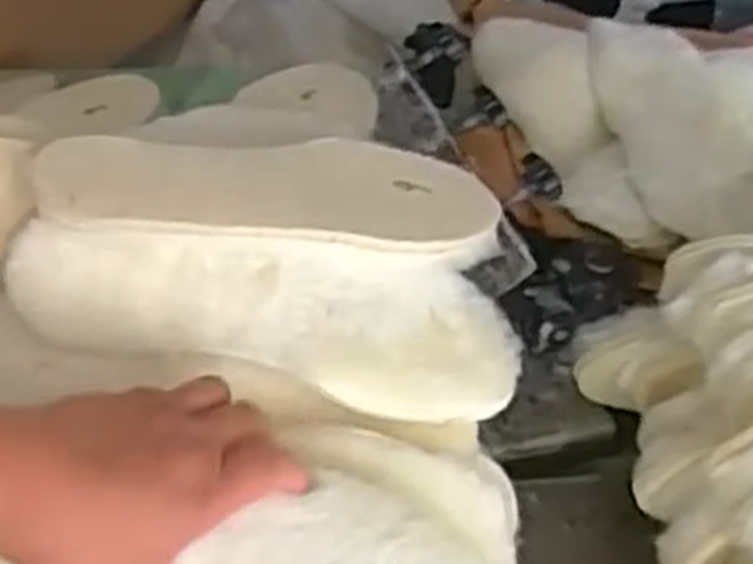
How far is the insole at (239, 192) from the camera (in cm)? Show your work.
Edges: (35, 160), (502, 213)
True span ≈ 26.0 cm
Span in pixels = √((502 − 35)² + (213 − 160)²) = 470 px
Focal length ≈ 1070 px
Distance = focal length × true span / span in pixels = 1070 × 26.0 / 470 = 59.2 cm
